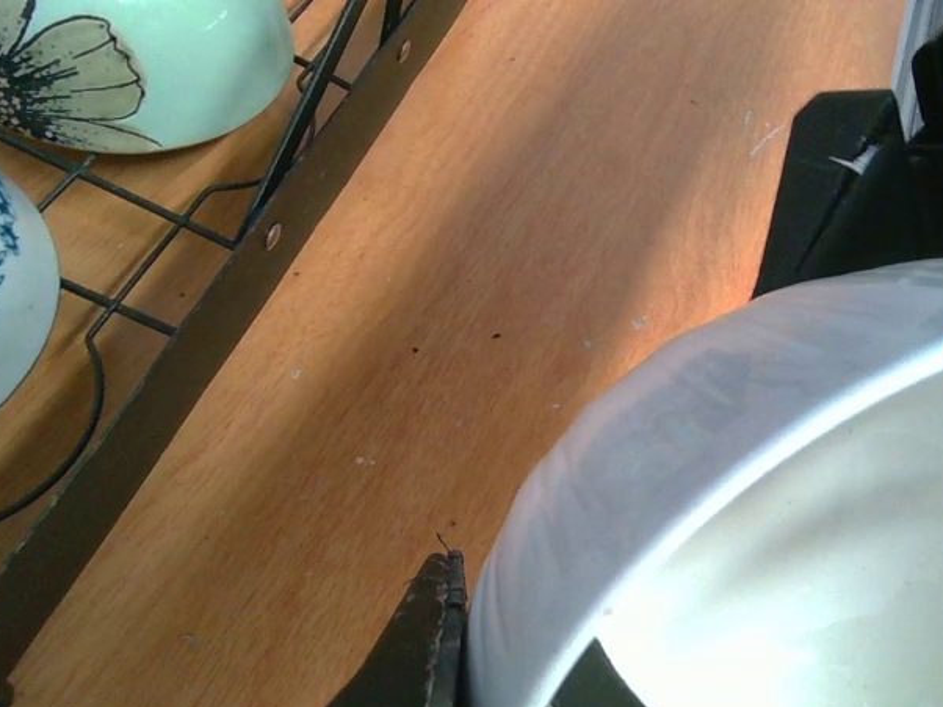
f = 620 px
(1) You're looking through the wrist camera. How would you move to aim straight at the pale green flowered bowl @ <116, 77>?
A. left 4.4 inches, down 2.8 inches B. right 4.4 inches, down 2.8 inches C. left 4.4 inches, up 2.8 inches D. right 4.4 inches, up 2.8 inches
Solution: C
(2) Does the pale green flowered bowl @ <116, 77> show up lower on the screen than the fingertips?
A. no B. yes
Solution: A
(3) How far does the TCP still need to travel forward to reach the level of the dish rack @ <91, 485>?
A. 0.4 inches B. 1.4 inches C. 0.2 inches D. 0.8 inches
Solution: B
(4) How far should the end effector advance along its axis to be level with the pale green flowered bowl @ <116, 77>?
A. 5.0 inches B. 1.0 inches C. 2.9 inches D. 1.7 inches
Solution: A
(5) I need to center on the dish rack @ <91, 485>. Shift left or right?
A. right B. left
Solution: B
